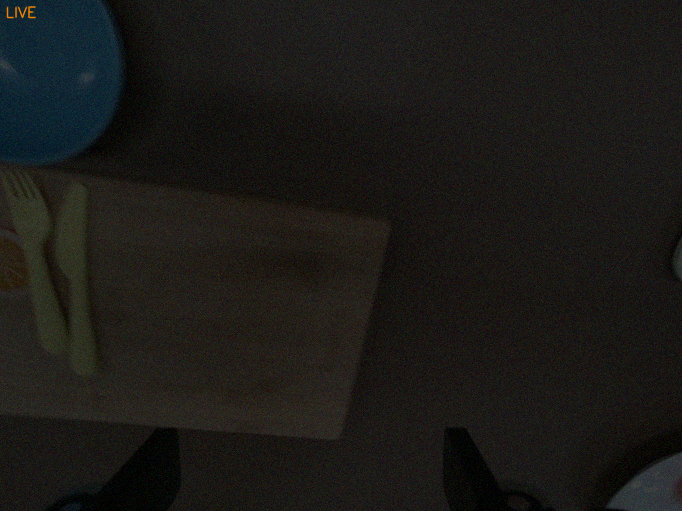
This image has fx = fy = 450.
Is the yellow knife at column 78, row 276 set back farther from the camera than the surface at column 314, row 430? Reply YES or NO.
NO
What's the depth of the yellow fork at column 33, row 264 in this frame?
0.34 m
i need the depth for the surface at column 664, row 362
0.46 m
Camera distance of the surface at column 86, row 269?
0.35 m
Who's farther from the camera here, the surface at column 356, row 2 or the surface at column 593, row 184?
The surface at column 593, row 184
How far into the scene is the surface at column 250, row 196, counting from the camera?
0.35 m
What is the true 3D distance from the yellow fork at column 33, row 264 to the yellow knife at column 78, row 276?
0.03 m
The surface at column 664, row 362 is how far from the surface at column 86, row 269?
0.56 m
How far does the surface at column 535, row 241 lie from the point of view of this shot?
0.39 m
